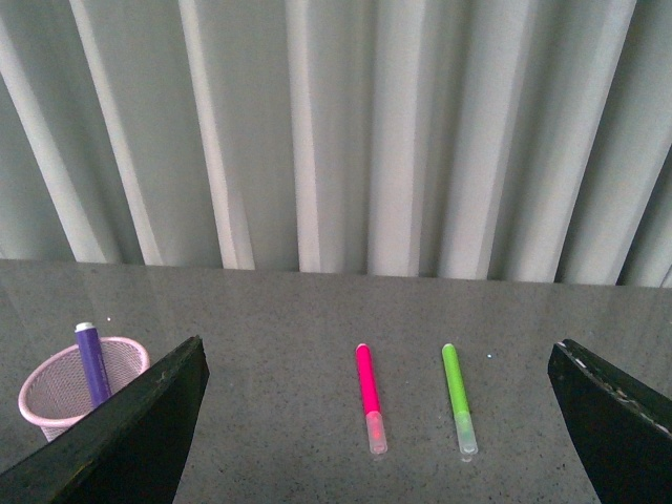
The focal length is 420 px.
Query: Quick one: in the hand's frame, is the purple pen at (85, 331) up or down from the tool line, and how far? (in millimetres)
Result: down by 155
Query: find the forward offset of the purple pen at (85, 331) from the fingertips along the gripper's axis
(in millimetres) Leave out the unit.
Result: 189
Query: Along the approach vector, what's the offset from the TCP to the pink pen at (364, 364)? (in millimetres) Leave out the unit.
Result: 263
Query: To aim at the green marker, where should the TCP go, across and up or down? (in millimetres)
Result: right by 115, then down by 261
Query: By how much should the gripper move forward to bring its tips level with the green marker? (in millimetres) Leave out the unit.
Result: 231
